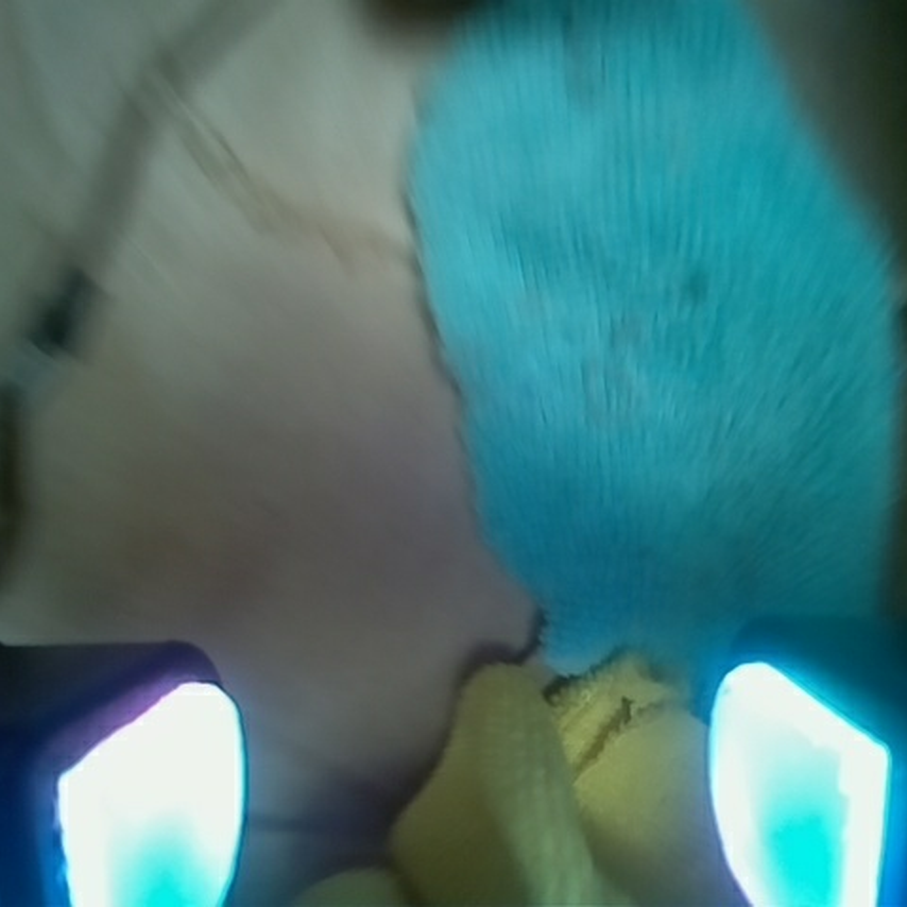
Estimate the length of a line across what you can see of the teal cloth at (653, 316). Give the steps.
Actual span ≈ 7.4 cm
Endpoints: (448, 366), (885, 260)
Span in the image = √((885 − 448)² + (366 − 260)²) = 450 px
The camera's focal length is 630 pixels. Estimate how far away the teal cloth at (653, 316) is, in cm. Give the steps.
Depth = focal length × actual span / span in the image = 630 × 7.4 / 450 = 10.4 cm
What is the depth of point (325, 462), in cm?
10.5
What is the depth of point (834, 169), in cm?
9.5
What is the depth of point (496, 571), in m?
0.109
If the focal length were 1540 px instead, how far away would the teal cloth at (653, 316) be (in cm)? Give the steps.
Depth = focal length × actual span / span in the image = 1540 × 7.4 / 450 = 25.3 cm
